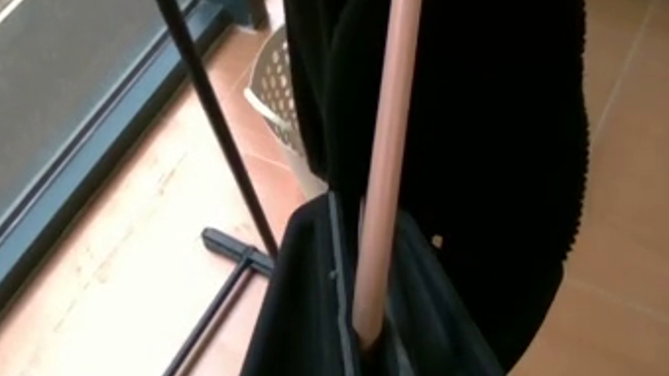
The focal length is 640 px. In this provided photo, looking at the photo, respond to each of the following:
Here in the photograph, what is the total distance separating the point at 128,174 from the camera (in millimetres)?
1497

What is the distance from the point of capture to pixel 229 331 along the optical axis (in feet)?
4.067

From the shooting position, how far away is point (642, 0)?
5.263 ft

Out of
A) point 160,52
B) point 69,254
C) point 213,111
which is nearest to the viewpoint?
point 213,111

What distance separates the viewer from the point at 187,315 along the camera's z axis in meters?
1.271

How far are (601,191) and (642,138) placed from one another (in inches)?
6.58

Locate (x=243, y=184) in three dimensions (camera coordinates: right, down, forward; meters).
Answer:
(-0.144, -0.005, 0.989)

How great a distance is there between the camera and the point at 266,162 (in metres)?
1.471

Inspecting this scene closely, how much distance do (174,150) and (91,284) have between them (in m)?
0.373

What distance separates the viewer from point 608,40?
5.093ft

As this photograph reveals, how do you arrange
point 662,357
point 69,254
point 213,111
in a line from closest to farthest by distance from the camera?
1. point 213,111
2. point 662,357
3. point 69,254

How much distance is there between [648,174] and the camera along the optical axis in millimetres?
1346

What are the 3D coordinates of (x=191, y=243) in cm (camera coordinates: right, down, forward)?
(-31.2, 11.9, 136.8)

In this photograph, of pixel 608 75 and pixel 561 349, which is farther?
pixel 608 75

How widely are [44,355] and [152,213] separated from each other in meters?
0.377

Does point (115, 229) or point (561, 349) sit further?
point (115, 229)

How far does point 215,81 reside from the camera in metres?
1.638

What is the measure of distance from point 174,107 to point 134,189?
25.0 centimetres

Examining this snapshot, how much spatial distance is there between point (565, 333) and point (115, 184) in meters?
1.025

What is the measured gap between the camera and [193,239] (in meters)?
1.371

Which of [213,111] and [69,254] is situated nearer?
[213,111]

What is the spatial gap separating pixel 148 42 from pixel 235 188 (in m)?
0.486

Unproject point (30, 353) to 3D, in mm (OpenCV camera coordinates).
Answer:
(-627, 338, 1261)
